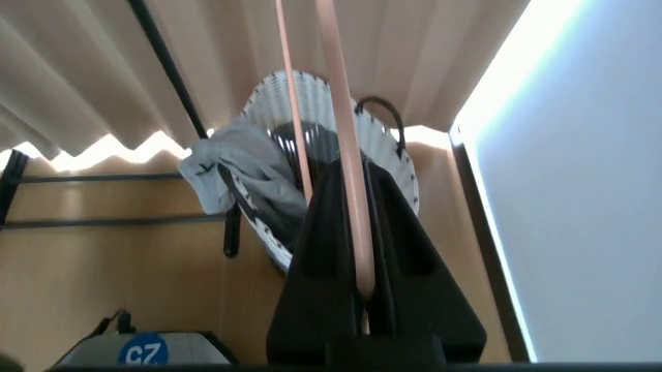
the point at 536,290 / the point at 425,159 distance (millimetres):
527
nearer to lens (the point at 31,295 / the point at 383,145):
point at 383,145
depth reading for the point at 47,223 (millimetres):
1007
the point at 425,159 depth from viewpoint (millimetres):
1170
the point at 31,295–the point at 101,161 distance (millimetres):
427
